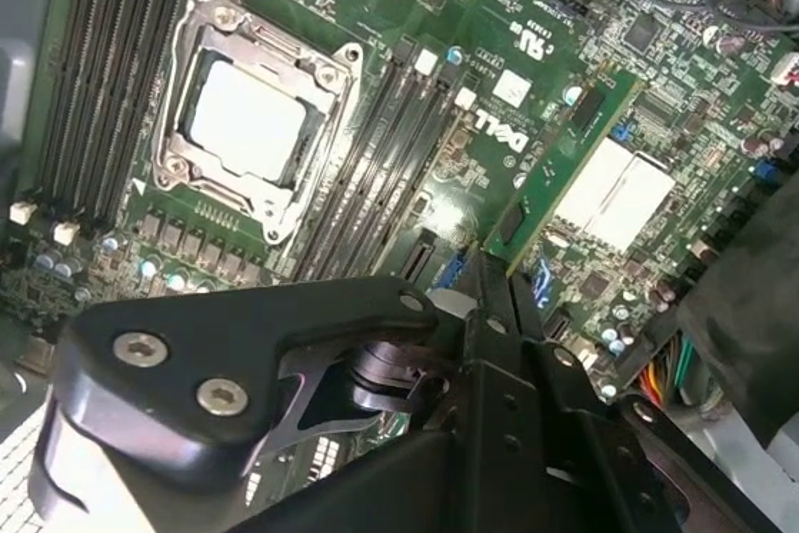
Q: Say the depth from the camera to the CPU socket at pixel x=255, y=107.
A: Looks like 245 millimeters.
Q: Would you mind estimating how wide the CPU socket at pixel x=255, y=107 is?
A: Around 76 millimeters across.
